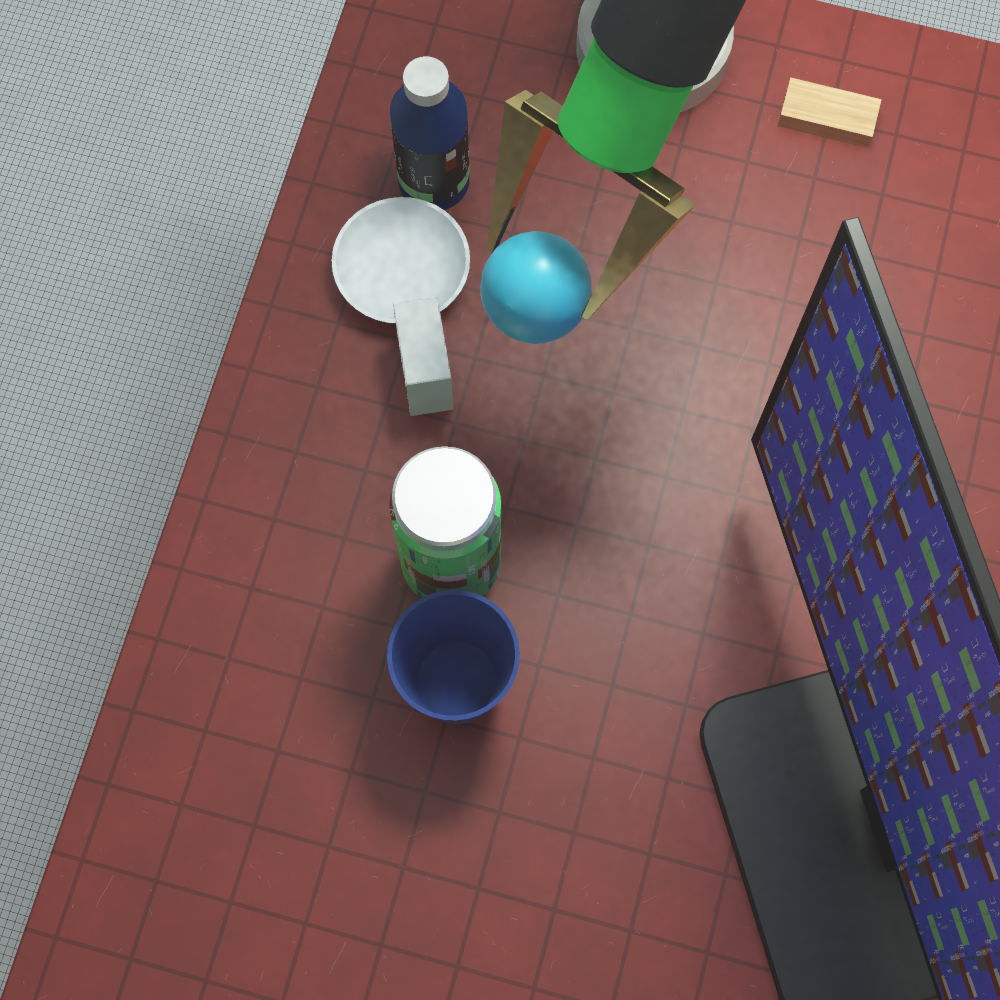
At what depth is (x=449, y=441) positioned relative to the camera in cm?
121.7

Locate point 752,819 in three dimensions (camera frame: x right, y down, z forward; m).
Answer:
(0.165, 0.209, 1.129)

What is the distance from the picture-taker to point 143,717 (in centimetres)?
115.9

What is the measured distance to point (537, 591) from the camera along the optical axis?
1185 millimetres

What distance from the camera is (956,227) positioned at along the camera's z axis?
126.6 centimetres

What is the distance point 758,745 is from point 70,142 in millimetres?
1411

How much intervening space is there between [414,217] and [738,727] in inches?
17.09

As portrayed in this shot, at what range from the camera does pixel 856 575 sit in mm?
970

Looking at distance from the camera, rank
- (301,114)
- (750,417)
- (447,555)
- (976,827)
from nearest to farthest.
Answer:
(976,827) → (447,555) → (750,417) → (301,114)

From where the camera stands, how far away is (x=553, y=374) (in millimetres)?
1232

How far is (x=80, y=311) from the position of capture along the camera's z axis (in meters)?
2.12

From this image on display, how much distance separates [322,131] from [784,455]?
1.502 feet

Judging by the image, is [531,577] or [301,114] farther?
[301,114]

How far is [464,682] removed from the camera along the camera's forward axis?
116.2 centimetres

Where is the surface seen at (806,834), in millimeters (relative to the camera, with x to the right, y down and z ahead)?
(200, 219, 1126)

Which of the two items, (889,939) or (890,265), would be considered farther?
(890,265)

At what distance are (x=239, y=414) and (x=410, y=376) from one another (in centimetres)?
13.9
